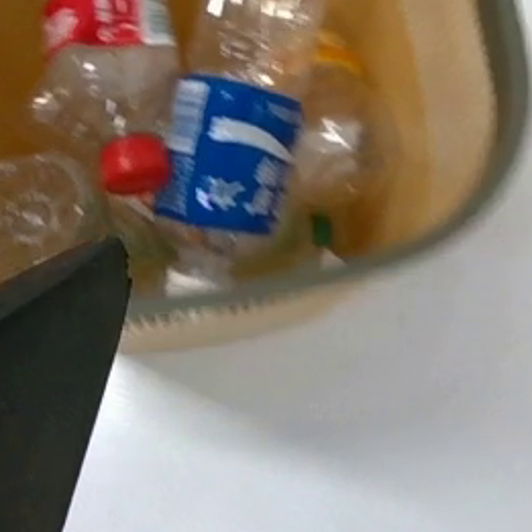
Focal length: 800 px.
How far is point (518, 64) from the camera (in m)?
0.30
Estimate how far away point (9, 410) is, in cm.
10.4
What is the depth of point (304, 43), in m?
0.40
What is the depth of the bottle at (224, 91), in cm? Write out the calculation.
True size ≈ 5.8 cm
Endpoints: (179, 82), (301, 108)
Size in the image = √((301 − 179)² + (108 − 82)²) = 125 px
Distance from the camera = focal length × true size ÷ size in the image = 800 × 5.8 ÷ 125 = 37.1 cm
